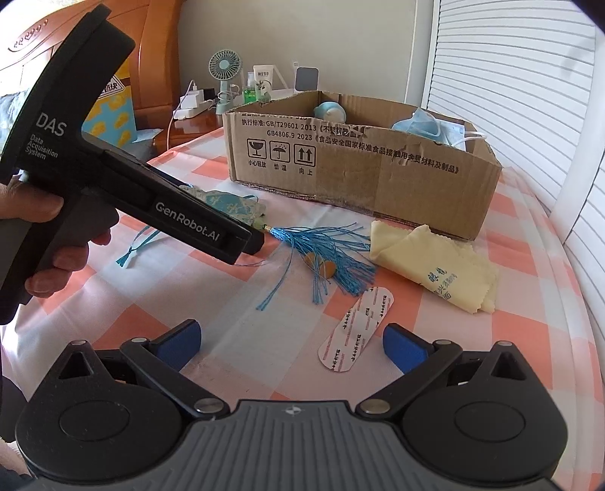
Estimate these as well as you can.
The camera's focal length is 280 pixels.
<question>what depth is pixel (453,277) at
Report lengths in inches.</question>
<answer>The camera is 7.1 inches from pixel (453,277).</answer>
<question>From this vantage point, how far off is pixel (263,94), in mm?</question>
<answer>Roughly 670 millimetres.</answer>
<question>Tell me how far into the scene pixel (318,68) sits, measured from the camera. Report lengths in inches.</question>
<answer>Maybe 32.6 inches.</answer>
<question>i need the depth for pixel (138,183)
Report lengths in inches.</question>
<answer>Pixel (138,183) sits about 4.3 inches away.</answer>
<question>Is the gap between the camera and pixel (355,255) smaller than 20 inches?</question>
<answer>yes</answer>
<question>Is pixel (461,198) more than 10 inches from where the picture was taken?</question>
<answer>no</answer>
